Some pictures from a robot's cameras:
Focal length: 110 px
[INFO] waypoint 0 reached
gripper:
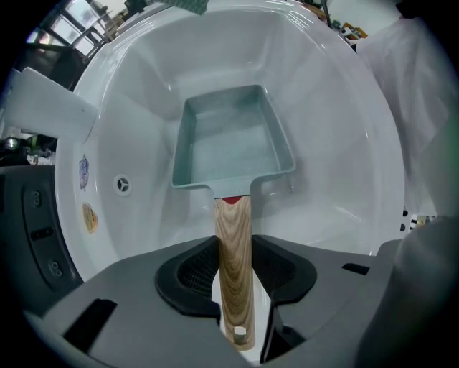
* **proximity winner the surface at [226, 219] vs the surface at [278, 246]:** surface at [278, 246]
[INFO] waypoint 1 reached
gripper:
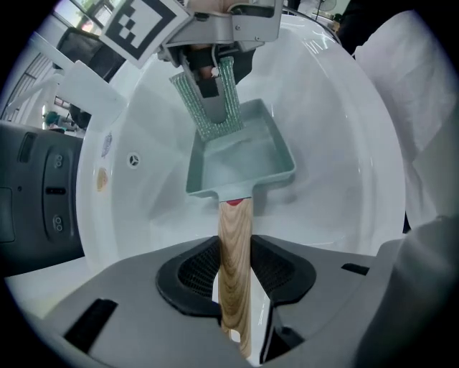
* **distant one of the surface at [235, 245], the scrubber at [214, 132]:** scrubber at [214, 132]
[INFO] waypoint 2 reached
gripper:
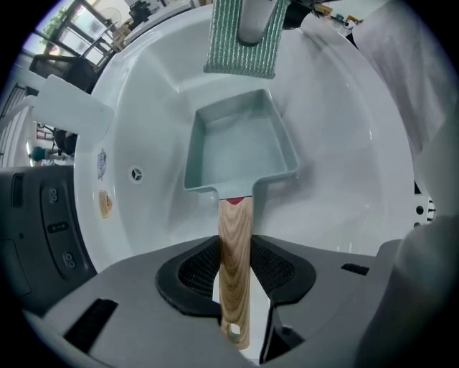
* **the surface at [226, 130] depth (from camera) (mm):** 203
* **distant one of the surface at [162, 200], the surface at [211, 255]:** surface at [162, 200]
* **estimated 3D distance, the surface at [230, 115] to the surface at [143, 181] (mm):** 215
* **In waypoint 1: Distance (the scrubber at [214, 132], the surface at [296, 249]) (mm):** 185
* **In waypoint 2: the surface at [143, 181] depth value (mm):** 136
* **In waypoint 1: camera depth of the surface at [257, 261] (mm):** 81
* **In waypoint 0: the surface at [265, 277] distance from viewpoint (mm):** 69
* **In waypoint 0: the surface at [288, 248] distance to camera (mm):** 62
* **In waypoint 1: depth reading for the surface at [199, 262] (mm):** 64
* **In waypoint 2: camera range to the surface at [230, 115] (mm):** 223
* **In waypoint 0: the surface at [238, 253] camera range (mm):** 86
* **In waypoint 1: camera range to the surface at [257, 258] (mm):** 81
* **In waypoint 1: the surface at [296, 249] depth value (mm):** 62
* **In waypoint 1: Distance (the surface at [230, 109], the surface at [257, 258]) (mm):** 185
